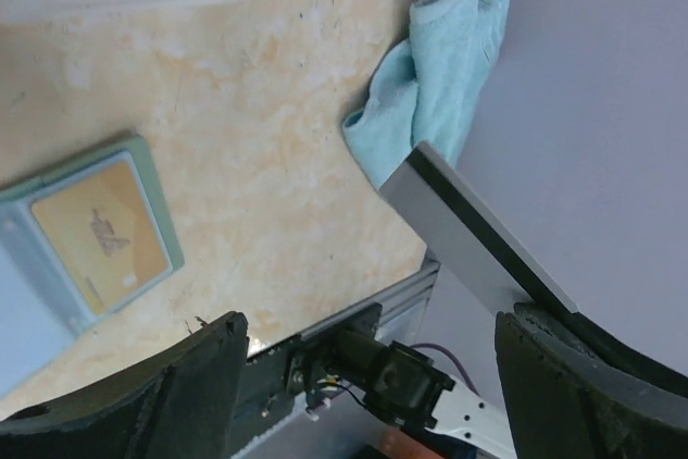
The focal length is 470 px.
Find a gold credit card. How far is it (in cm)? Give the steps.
Position in the image: (95, 214)
Endpoints: (62, 260), (150, 215)
Span in pixels = √((150 - 62)² + (260 - 215)²) = 99 px
Physical span ≈ 5.4 cm
Distance from the camera = focal length · physical span / span in pixels = 470 · 5.4 / 99 = 25.6 cm
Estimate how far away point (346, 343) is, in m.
0.576
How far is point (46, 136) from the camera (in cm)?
23.0
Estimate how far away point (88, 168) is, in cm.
24.5
